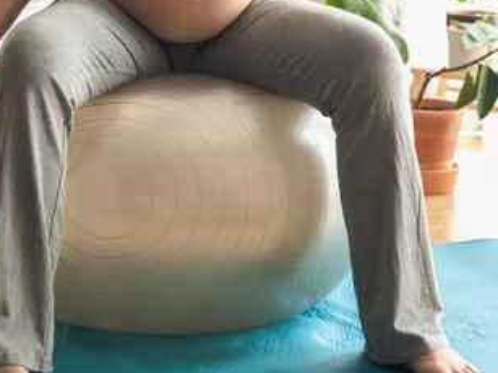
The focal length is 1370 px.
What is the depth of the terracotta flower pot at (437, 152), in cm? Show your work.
Edge pixels: (437, 98), (437, 195)
Real size: about 21.7 cm
Apparent size = 195 - 98 = 97 px
Depth = focal length * real size / apparent size = 1370 * 21.7 / 97 = 306.5 cm
